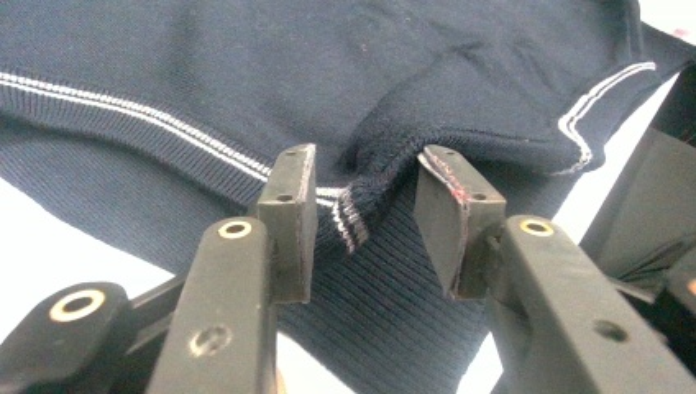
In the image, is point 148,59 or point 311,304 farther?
point 148,59

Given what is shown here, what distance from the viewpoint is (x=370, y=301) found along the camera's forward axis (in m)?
0.128

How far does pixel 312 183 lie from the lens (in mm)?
103

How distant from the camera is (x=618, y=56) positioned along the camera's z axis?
259 millimetres

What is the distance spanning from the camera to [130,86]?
6.75 inches

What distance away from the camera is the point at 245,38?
21.3 cm

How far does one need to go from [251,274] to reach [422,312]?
0.076 m

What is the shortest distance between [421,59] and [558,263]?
0.602 ft

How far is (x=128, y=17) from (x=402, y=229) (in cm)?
20.5

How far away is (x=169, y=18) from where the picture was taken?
215 mm

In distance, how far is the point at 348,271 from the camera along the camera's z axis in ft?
0.408

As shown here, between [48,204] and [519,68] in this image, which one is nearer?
[48,204]

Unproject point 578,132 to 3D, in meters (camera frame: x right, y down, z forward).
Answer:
(0.132, -0.037, 0.202)

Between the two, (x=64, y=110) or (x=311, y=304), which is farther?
(x=64, y=110)

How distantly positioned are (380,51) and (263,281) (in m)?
0.194

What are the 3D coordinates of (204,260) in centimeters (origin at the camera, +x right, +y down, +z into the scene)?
(-2.8, 1.2, 6.8)

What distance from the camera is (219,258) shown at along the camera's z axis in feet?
0.225
